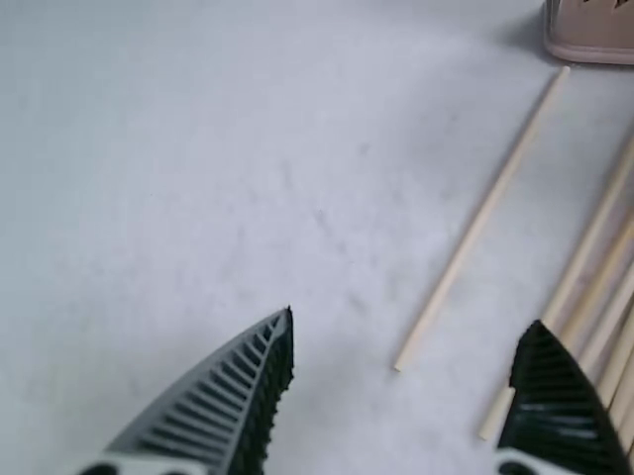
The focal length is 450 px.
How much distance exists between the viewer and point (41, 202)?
0.292 m

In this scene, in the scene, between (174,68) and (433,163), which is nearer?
(433,163)

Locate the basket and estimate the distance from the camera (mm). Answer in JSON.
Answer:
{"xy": [593, 34], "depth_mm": 246}

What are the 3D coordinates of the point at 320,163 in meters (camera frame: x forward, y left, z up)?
(0.261, -0.001, 0.044)

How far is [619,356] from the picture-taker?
177 mm

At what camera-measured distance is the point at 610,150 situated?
223 millimetres

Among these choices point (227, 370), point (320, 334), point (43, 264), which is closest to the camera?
point (227, 370)

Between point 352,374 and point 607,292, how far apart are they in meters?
0.114

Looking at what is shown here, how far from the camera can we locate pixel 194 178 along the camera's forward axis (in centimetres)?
27.5

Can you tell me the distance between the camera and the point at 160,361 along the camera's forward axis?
0.219 metres

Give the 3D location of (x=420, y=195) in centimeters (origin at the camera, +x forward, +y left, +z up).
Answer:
(23.6, -5.4, 2.3)

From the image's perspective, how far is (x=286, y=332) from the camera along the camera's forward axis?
4.43 inches

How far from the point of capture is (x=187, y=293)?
235 mm

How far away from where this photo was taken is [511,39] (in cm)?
27.6

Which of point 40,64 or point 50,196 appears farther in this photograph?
point 40,64

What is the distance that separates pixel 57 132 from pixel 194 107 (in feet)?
0.347

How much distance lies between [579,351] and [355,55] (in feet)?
0.725

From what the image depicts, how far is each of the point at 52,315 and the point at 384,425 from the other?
18.7 cm
